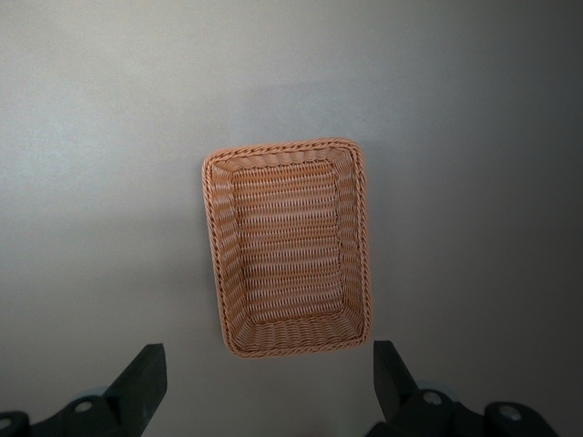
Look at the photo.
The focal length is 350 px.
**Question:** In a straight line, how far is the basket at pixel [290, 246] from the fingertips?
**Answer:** That's about 44.8 centimeters.

